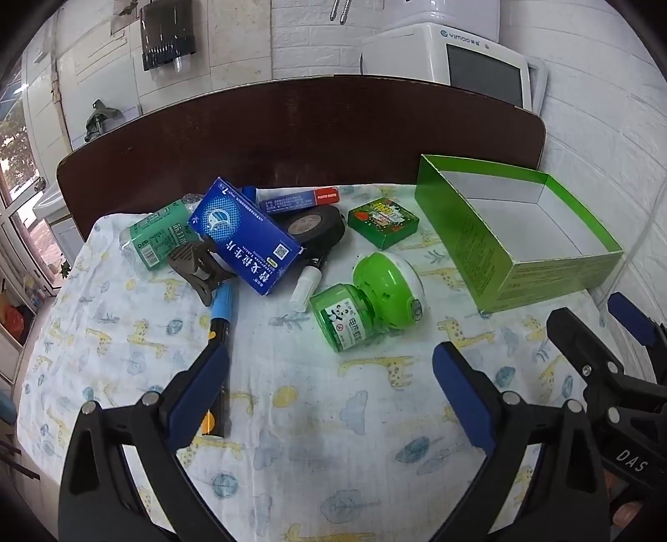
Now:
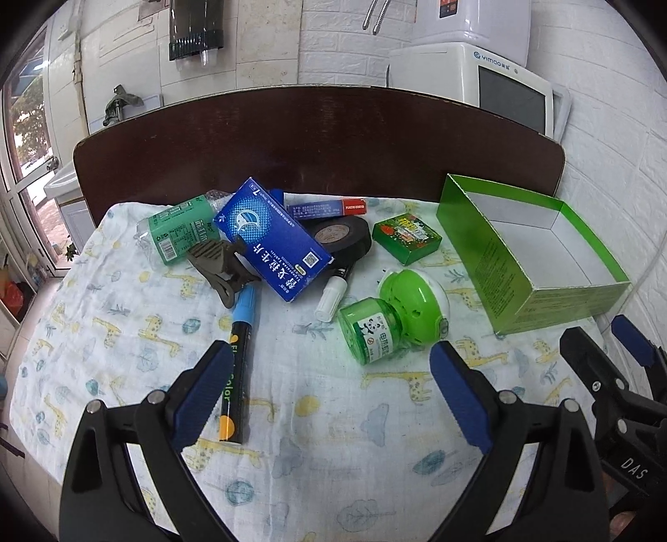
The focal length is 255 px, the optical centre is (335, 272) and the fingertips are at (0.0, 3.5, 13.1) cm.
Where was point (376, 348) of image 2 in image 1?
[346, 335]
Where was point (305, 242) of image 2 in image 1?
[275, 234]
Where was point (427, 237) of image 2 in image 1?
[403, 220]
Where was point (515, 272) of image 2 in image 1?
[494, 247]
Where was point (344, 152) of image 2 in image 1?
[314, 143]
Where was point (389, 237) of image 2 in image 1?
[363, 223]
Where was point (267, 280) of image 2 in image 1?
[242, 276]
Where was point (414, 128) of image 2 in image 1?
[383, 112]
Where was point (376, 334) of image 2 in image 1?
[345, 320]
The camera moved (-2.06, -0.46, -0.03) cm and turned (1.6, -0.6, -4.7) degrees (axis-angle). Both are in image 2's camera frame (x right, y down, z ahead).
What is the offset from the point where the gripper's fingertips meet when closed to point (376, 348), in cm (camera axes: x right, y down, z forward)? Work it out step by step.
Match in image 1: (346, 335)
Lens distortion: small
Corrected for the turn = (346, 335) rotated by (-1.6, 0.6, 4.7) degrees = (343, 343)
Shift in x = 343 − 376 = -33 px
Pixels from centre = 343 − 335 = 8 px
Depth = (focal length × move right − pixels from centre × move ahead) / shift = (255 × (-2.06) − 8 × (-0.03)) / (-33) = (-525.3 − (-0.24)) / (-33) = -525.06 / (-33) = 15.9 cm
Right of the camera ≈ 2.7 cm
Down from the camera ≈ 5.0 cm
From the fingertips = (right, down, depth) − fingertips = (2.7, 5.0, 15.9) − (0.0, 3.5, 13.1) = (2.7, 1.5, 2.8) cm
Would closing now pinch that exact spot? no
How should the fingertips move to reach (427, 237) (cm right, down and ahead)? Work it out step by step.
Match in image 1: (403, 220)
Lens distortion: too large to triangulate
Depth by eye ≈ 26.7 cm
Right of the camera ≈ 10.2 cm
Down from the camera ≈ -3.8 cm
From the fingertips = (right, down, depth) − fingertips = (10.2, -3.8, 26.7) − (0.0, 3.5, 13.1) = (10.2, -7.3, 13.6) cm
Would closing now pinch that exact spot? no
